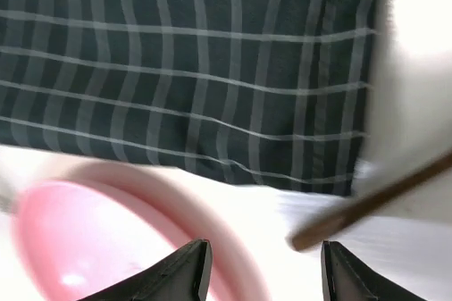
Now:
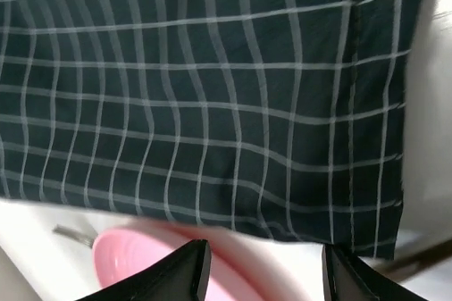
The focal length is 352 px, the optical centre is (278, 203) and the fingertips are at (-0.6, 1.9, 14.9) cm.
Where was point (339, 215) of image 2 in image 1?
[302, 146]
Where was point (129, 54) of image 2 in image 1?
out of view
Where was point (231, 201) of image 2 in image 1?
[186, 137]
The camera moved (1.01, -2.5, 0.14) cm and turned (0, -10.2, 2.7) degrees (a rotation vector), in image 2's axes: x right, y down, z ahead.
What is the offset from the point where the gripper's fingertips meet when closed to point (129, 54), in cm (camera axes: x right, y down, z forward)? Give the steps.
In image 1: out of view, so can't triangulate
Estimated depth ~ 15.7 cm
Right of the camera ~ -6.8 cm
Down from the camera ~ -6.8 cm
Offset = (right, down, depth) - fingertips = (-6.8, -6.8, 15.7) - (-0.6, 1.9, 14.9) = (-6.2, -8.7, 0.8) cm
Between the fingers? no
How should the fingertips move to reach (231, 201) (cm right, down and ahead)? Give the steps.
In image 1: (186, 137)
Lens distortion: small
With the camera's turn undone = (186, 137) rotated by (0, 10.2, -2.7) degrees = (248, 142)
Shift in y = 142 - 201 = -59 px
Pixels from centre = 142 - 203 = -61 px
Depth = (focal length * move down - pixels from centre * move ahead) / shift = (352 * (-2.5) - (-61) * 0.14) / (-59) = (-880 - (-8.54)) / (-59) = -871.46 / (-59) = 14.8 cm
Right of the camera = (x - centre x) * depth / focal length = (231 - 278) * 14.8 / 352 = -2.0 cm
Down from the camera = (y - centre y) * depth / focal length = (201 - 203) * 14.8 / 352 = -0.1 cm
Offset = (right, down, depth) - fingertips = (-2.0, -0.1, 14.8) - (-0.6, 1.9, 14.9) = (-1.4, -2.0, -0.1) cm
Between the fingers? maybe
